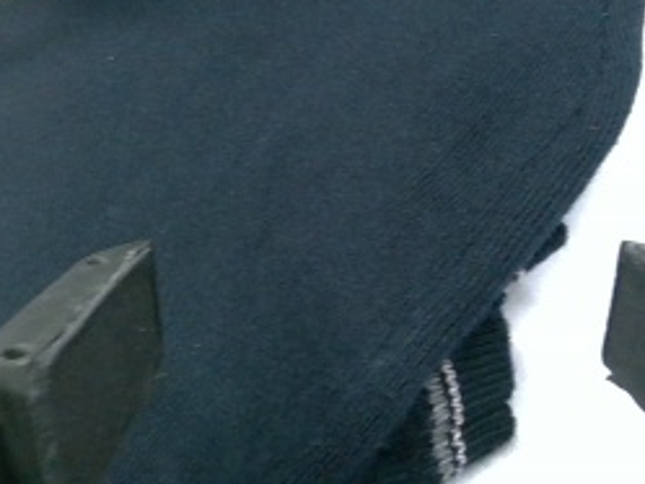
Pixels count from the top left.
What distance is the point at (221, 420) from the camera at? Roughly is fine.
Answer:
5 inches.
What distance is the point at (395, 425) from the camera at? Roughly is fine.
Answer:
5 inches.
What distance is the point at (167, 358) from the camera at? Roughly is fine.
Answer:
5 inches.
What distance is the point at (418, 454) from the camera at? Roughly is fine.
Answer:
5 inches.
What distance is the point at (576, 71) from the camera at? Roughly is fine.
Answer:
6 inches.
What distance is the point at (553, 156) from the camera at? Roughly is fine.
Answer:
5 inches.
